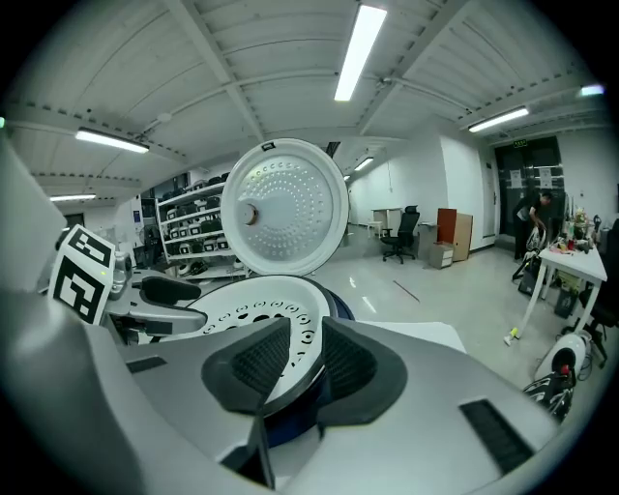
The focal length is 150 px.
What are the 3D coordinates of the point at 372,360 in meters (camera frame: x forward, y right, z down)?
(0.056, 0.031, 0.055)

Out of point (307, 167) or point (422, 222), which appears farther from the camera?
point (422, 222)

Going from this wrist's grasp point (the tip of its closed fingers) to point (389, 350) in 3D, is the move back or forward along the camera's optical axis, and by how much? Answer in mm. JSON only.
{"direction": "back", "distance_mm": 50}

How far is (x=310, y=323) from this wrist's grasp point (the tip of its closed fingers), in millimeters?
65

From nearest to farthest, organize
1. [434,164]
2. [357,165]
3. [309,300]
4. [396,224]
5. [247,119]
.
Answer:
[309,300], [247,119], [434,164], [396,224], [357,165]

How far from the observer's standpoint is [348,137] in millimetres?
2608

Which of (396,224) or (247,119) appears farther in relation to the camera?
(396,224)

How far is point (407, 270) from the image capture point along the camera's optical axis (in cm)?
215.5

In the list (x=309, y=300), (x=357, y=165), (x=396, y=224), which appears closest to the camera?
(x=309, y=300)

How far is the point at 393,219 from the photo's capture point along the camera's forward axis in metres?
3.282

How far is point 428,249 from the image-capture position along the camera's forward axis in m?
2.264

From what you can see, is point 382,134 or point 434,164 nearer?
point 434,164

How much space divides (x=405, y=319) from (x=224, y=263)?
134.22 inches

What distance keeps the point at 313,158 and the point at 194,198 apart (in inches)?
135.81

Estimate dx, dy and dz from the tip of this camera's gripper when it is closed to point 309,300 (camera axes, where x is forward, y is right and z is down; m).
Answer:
(0.065, 0.010, 0.014)

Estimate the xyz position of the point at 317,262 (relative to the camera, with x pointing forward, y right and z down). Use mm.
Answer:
(259, 18, 32)

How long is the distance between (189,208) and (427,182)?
16.151 feet

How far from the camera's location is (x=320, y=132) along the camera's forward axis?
2.538m

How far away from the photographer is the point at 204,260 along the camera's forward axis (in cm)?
290.5

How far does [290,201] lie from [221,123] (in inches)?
115.36

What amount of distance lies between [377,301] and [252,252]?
172.2 cm

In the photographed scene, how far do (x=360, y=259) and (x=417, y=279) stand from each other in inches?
49.57

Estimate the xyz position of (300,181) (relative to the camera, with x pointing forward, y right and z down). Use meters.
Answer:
(0.253, -0.013, -0.116)

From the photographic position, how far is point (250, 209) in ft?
0.914

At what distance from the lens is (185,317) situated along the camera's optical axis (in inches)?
5.28

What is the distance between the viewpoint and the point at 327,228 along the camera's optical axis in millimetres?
254

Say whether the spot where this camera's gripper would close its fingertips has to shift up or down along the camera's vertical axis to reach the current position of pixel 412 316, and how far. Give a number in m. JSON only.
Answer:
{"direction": "down", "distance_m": 0.674}
